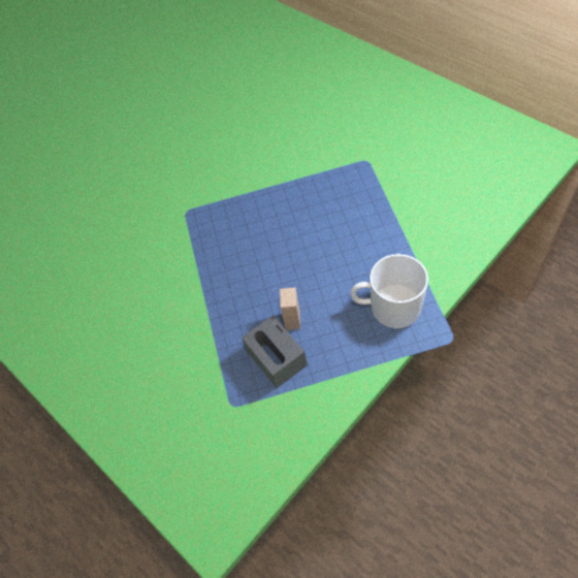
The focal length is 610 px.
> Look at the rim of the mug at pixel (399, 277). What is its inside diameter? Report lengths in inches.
3.8 inches
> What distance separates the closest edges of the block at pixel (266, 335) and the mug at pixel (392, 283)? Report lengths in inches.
5.3 inches
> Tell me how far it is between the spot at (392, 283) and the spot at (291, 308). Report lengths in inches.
8.7 inches
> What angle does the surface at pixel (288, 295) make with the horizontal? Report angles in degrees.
0°
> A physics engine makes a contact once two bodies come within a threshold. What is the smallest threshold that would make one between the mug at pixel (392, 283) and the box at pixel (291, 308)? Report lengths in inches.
3.9 inches
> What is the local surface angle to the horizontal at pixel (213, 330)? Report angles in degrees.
1°
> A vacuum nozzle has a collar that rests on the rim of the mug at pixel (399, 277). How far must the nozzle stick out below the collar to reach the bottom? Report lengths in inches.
3.9 inches
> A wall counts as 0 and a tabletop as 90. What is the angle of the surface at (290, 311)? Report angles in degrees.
2°
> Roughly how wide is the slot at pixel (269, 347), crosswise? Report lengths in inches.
0.8 inches
